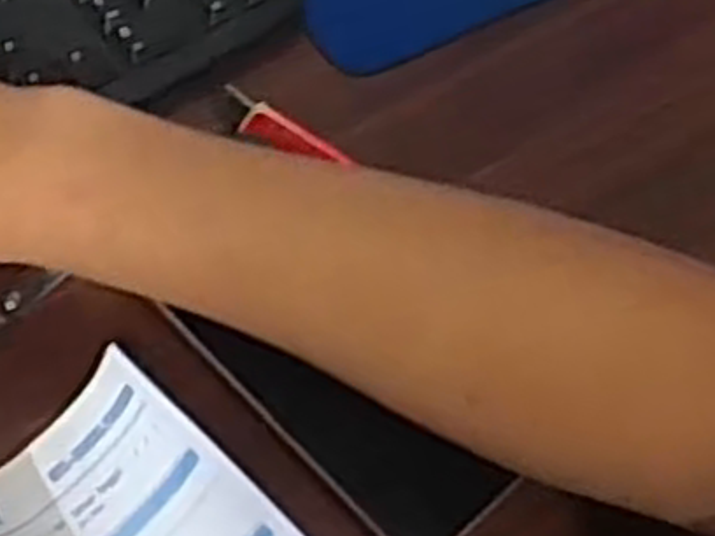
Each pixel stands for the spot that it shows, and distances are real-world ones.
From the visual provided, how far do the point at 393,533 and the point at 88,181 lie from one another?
151mm

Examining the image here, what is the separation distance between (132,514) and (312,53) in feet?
0.692

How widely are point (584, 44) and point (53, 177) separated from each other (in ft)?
0.883

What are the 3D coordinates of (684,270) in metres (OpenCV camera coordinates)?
(0.090, 0.000, 0.387)

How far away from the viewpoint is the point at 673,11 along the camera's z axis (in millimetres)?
575

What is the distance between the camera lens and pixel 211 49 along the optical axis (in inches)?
20.06

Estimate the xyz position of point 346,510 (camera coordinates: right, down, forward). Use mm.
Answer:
(-5, 79, 436)

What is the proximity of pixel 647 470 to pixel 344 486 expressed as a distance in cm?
10.1

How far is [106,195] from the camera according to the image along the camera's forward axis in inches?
15.14

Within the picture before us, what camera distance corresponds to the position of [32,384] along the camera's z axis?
43.8cm

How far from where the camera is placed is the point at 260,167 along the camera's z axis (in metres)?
0.402

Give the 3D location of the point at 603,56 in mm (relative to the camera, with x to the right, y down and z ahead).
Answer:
(102, -90, 569)

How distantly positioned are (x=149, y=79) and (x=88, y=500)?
164 mm

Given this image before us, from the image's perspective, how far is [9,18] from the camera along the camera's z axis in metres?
0.499

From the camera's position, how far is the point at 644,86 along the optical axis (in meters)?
0.575

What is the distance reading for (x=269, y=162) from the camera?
404mm

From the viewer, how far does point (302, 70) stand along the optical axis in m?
0.540

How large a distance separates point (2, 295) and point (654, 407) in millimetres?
223
